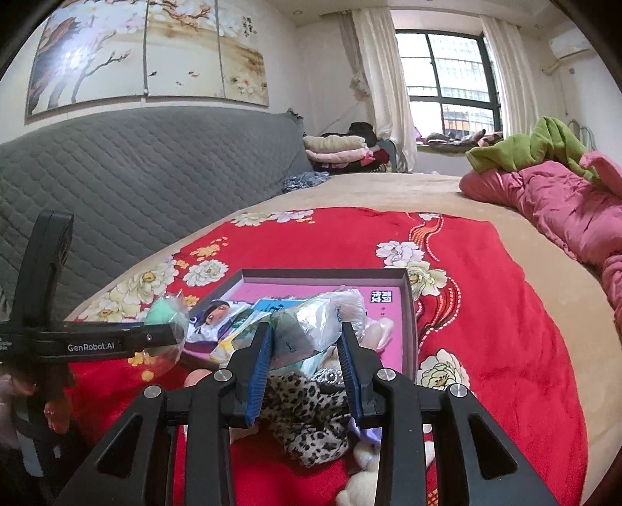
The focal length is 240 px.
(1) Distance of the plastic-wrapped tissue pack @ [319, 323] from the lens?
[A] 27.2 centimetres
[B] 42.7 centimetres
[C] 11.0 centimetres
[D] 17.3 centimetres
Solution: [C]
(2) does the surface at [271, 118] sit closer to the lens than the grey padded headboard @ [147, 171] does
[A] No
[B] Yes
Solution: [A]
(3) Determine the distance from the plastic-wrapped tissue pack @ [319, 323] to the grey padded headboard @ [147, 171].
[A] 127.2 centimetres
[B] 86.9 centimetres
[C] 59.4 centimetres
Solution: [B]
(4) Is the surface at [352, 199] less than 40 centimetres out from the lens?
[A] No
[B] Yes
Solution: [A]
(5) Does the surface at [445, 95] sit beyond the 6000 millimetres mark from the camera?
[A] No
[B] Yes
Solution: [A]
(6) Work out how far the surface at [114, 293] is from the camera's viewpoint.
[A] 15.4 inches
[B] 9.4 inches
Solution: [A]
